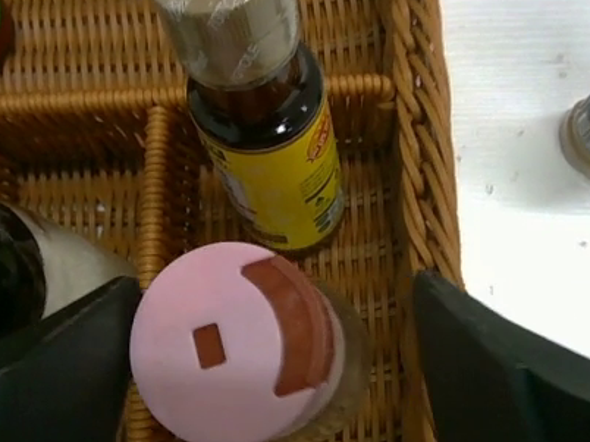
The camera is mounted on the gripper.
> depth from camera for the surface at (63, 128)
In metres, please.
0.229 m
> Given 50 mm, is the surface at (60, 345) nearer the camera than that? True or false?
False
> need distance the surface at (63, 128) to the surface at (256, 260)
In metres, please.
0.133 m
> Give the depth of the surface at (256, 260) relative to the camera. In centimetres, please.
13.6 cm
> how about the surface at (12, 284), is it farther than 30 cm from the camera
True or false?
False
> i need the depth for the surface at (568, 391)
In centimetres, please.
7.3 cm
